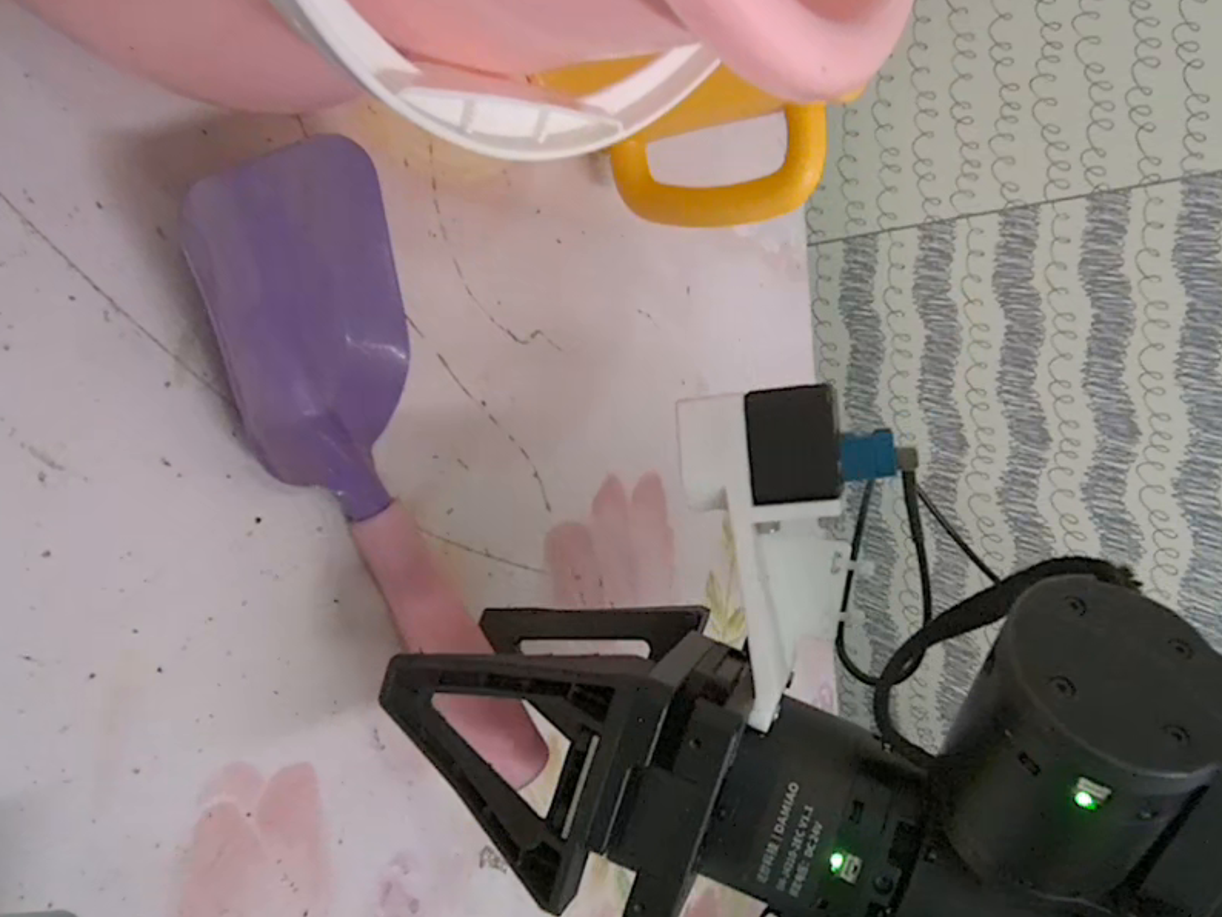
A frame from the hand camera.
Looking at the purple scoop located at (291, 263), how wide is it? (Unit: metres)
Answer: The purple scoop located at (291, 263): about 0.048 m.
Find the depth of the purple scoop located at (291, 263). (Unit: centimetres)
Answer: 27.2 cm or so.
